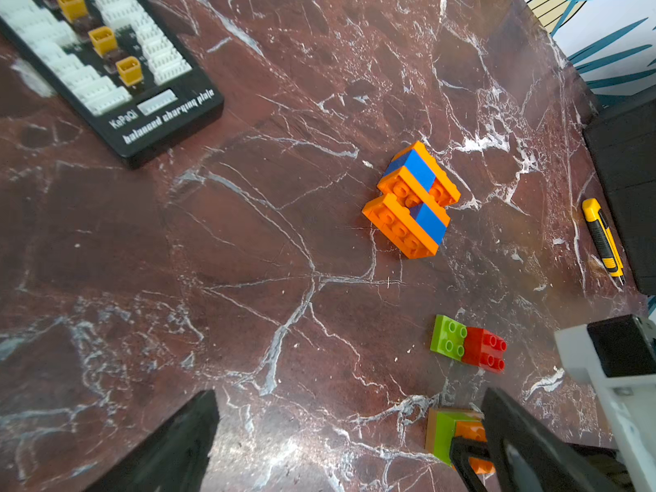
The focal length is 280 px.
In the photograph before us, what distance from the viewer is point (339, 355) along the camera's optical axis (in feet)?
0.683

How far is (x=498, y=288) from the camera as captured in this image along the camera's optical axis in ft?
0.991

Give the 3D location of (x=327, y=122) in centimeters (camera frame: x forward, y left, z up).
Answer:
(22.8, -0.1, 9.6)

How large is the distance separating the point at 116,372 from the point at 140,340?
17 mm

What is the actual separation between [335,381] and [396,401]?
0.062 metres

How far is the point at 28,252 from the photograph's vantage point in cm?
14.5

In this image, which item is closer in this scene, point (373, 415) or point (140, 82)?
point (140, 82)

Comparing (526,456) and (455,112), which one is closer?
(526,456)

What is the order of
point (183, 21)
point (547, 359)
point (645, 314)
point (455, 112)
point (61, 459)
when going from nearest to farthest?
point (61, 459) → point (183, 21) → point (455, 112) → point (547, 359) → point (645, 314)

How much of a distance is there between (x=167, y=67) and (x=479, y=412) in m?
0.366

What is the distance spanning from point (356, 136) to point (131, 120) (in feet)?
0.518

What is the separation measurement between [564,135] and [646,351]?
42.6 cm

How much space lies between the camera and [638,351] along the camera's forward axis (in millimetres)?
139

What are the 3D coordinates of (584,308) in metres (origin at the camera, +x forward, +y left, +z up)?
(0.388, -0.390, -0.089)

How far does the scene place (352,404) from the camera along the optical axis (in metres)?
0.208

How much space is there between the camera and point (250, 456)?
0.175 m

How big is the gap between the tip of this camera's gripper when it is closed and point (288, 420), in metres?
0.114

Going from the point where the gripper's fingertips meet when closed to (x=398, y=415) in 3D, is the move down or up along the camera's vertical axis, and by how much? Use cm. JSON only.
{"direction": "down", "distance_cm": 8.2}

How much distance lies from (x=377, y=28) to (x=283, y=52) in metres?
0.112

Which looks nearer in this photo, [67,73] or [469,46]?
[67,73]

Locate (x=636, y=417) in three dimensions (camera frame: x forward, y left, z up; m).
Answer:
(0.138, -0.169, -0.088)

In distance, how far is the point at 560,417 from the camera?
0.328 metres

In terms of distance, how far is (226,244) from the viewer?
0.603 feet

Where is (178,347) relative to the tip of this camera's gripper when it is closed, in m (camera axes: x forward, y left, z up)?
(0.071, 0.093, -0.005)

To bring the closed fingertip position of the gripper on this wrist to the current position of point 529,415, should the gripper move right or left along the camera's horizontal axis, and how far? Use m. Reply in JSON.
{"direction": "right", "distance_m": 0.050}

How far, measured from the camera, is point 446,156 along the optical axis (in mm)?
290

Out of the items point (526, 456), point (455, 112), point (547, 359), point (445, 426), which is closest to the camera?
point (526, 456)
